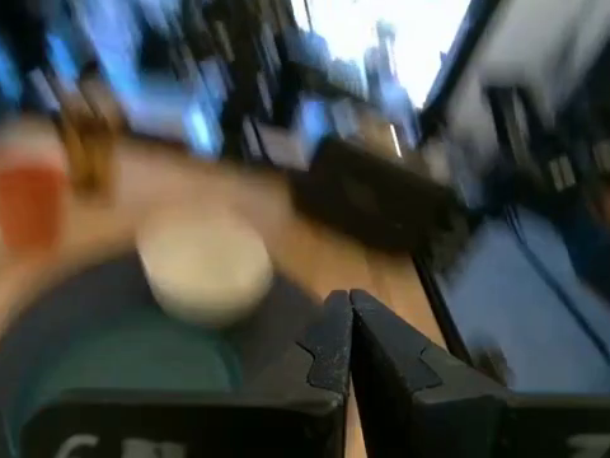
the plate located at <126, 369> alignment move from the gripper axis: 19.2cm to the left, then 21.3cm down
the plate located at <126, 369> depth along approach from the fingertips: 24.1cm
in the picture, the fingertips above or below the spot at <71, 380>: above
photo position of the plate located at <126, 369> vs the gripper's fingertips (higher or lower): lower
